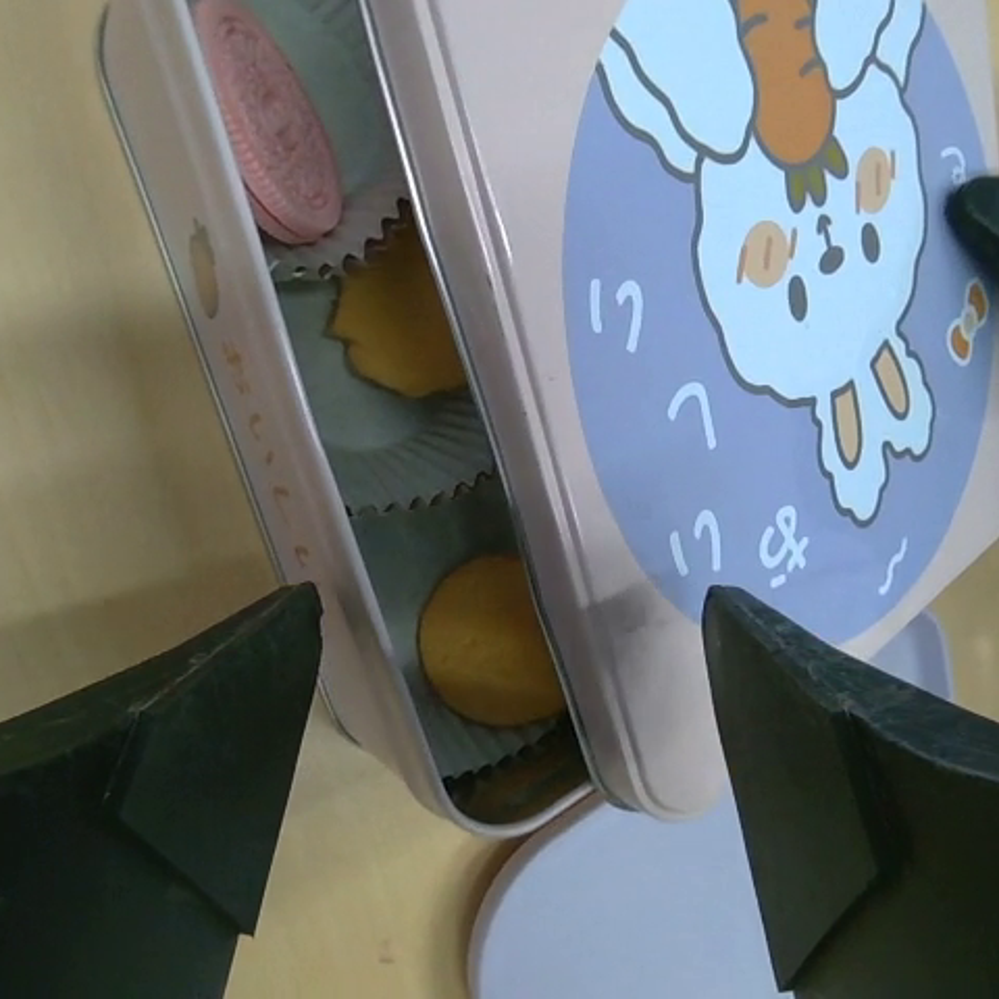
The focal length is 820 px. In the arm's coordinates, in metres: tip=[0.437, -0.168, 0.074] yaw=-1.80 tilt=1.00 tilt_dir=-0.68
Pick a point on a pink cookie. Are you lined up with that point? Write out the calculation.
Pink cookie: pixel (279, 144)
Going straight down, the gripper lands at: (510, 599)
Offset right in the image ≈ -0.035 m
Offset up in the image ≈ 0.081 m
Image right, in the arm's axes = (cos(yaw), sin(yaw)) = (cos(-1.80), sin(-1.80)) = (-0.227, -0.974)
Image up, in the arm's axes = (-sin(yaw), cos(yaw)) = (0.974, -0.227)
Move = offset right × image right + offset up × image up = -0.035 × (-0.227, -0.974) + 0.081 × (0.974, -0.227) = (0.087, 0.016) m
Target = tip + move = (0.437, -0.168) + (0.087, 0.016) = (0.524, -0.152) m
Distance to move = √(0.087² + 0.016²) = 0.088 m
Lined up (within 0.02 m)? 0.088 ≥ 0.02, so no
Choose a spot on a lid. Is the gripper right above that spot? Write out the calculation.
Lid: pixel (737, 348)
Going straight down, the gripper lands at: (510, 599)
Offset right in the image ≈ 0.047 m
Offset up in the image ≈ 0.048 m
Image right, in the arm's axes = (cos(yaw), sin(yaw)) = (cos(-1.80), sin(-1.80)) = (-0.227, -0.974)
Image up, in the arm's axes = (-sin(yaw), cos(yaw)) = (0.974, -0.227)
Move = offset right × image right + offset up × image up = 0.047 × (-0.227, -0.974) + 0.048 × (0.974, -0.227) = (0.036, -0.057) m
Target = tip + move = (0.437, -0.168) + (0.036, -0.057) = (0.473, -0.225) m
Distance to move = √(0.036² + (-0.057)²) = 0.067 m
Lined up (within 0.02 m)? 0.067 ≥ 0.02, so no
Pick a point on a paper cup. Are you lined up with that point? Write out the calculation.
Paper cup: pixel (400, 452)
Going straight down, the gripper lands at: (510, 599)
Offset right in the image ≈ -0.002 m
Offset up in the image ≈ 0.028 m
Image right, in the arm's axes = (cos(yaw), sin(yaw)) = (cos(-1.80), sin(-1.80)) = (-0.227, -0.974)
Image up, in the arm's axes = (-sin(yaw), cos(yaw)) = (0.974, -0.227)
Move = offset right × image right + offset up × image up = -0.002 × (-0.227, -0.974) + 0.028 × (0.974, -0.227) = (0.028, -0.004) m
Target = tip + move = (0.437, -0.168) + (0.028, -0.004) = (0.465, -0.172) m
Distance to move = √(0.028² + (-0.004)²) = 0.028 m
Lined up (within 0.02 m)? 0.028 ≥ 0.02, so no
